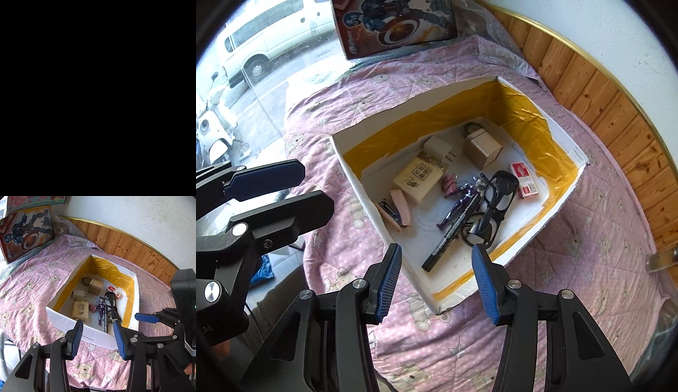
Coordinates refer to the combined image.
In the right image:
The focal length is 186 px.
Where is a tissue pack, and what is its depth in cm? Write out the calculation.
Location: (419, 178)
Endpoints: (408, 164), (433, 187)
Apparent size = √((433 − 408)² + (187 − 164)²) = 34 px
True size ≈ 5.4 cm
Distance = focal length × true size / apparent size = 186 × 5.4 / 34 = 29.5 cm
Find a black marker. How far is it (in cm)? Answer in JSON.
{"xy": [452, 235], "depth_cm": 26.0}
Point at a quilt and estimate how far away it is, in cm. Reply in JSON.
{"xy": [587, 241], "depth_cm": 28.9}
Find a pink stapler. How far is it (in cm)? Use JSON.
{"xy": [398, 211], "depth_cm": 26.6}
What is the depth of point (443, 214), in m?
0.29
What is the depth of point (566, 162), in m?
0.26
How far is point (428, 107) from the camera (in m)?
0.26
